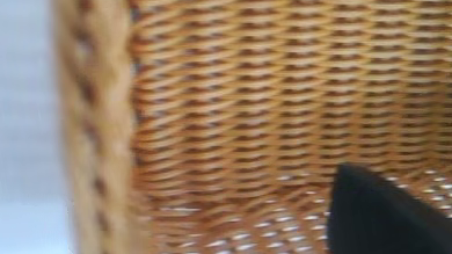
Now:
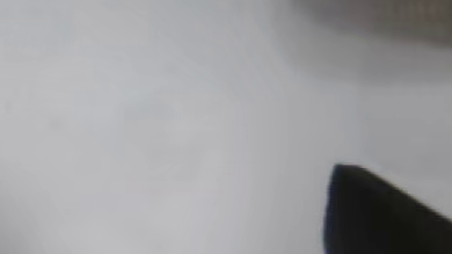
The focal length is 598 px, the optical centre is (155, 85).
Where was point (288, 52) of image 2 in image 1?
out of view
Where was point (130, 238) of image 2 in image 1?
out of view
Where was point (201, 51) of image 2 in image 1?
out of view
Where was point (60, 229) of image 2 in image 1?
out of view
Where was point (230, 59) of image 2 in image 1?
out of view
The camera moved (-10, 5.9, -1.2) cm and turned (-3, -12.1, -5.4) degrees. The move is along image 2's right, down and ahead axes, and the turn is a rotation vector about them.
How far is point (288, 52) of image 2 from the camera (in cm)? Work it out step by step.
Same point in image 1: out of view, so can't triangulate
Estimated depth ≈ 27.5 cm
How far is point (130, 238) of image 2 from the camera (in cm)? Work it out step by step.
Same point in image 1: out of view, so can't triangulate
Estimated depth ≈ 31.1 cm
